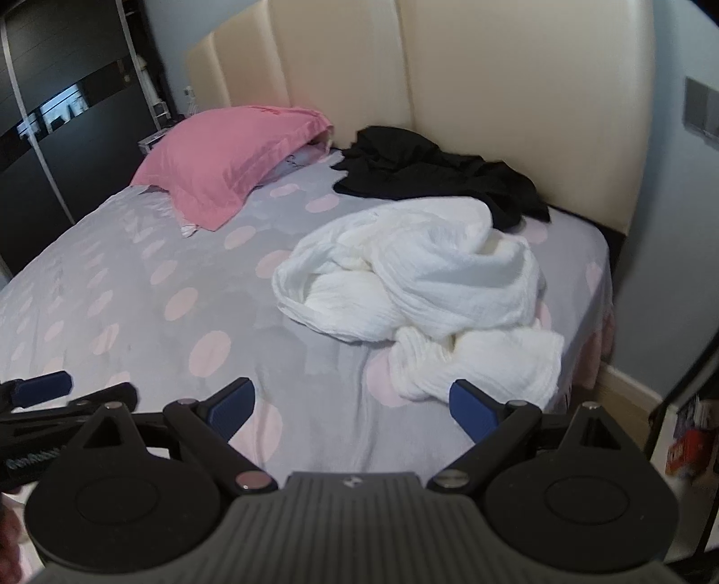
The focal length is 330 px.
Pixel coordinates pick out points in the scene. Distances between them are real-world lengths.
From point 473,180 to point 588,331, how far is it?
308 mm

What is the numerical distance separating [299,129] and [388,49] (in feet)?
1.075

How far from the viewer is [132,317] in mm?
488

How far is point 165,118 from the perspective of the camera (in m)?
1.611

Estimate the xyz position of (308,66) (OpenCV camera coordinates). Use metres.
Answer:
(-0.119, -0.627, 0.710)

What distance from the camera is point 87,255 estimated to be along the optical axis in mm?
740

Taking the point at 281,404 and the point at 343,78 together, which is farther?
the point at 343,78

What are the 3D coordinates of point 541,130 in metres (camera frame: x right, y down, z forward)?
(0.307, -0.287, 0.431)

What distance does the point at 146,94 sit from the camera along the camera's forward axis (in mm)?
1501

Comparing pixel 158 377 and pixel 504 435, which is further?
pixel 158 377

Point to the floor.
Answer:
[615, 410]

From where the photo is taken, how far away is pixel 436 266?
0.949ft

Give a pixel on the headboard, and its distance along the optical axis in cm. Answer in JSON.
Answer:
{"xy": [517, 97], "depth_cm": 42.4}

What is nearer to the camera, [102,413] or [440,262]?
[102,413]

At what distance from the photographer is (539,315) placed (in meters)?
0.360

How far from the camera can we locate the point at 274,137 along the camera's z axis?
0.751m

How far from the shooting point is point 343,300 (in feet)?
1.225

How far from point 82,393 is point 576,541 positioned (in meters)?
0.585

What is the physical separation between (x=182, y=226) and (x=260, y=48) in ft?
1.998
